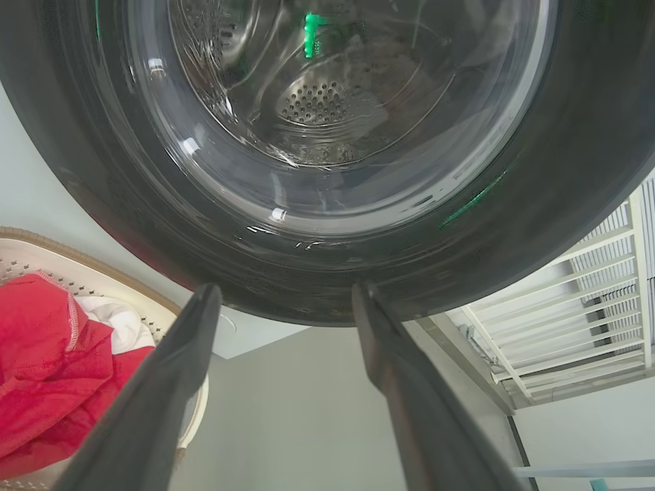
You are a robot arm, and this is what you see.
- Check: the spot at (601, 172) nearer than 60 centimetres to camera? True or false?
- True
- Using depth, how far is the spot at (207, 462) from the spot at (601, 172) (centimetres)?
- I get 63.5 centimetres.
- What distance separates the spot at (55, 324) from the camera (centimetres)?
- Estimated at 31.9 centimetres.
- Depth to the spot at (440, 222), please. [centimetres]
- About 34.7 centimetres.
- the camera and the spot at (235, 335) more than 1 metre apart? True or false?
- False
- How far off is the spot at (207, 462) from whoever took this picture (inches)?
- Roughly 21.1 inches from the viewpoint.
